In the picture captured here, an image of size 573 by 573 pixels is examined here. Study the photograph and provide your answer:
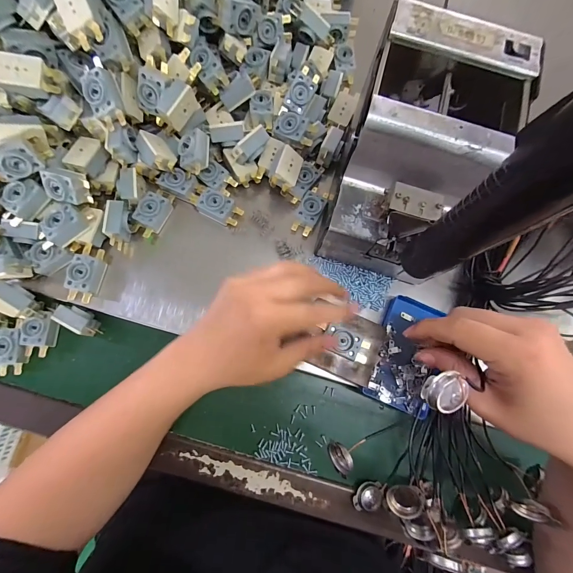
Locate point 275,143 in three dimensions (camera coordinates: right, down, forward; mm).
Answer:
(-13, -163, 348)

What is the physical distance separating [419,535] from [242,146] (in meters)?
0.405

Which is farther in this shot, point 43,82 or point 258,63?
point 258,63

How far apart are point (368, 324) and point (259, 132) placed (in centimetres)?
23.4

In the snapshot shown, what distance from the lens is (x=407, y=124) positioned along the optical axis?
21.8 cm

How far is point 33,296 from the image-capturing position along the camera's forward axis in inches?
12.41

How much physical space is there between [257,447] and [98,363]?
202 millimetres

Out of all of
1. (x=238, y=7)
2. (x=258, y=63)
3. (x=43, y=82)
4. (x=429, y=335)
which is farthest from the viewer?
(x=258, y=63)

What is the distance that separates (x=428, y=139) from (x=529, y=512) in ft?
1.014

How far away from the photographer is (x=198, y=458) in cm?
30.7

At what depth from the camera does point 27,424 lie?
13.96 inches

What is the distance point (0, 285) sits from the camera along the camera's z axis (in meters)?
0.297

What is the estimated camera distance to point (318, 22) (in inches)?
14.03

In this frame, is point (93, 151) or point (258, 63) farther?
point (258, 63)

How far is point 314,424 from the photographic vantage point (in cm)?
32.2

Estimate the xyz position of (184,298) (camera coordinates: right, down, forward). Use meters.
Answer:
(-0.111, 0.015, 0.324)

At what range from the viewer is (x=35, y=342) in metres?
0.311

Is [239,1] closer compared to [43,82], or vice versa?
[43,82]

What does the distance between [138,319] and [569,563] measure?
1.463ft

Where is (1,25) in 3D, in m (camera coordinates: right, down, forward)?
(-0.248, -0.226, 0.269)

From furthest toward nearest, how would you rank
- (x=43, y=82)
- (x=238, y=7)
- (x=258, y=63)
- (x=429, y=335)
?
1. (x=258, y=63)
2. (x=238, y=7)
3. (x=43, y=82)
4. (x=429, y=335)

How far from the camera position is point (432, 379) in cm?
17.5

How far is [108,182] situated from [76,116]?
62mm
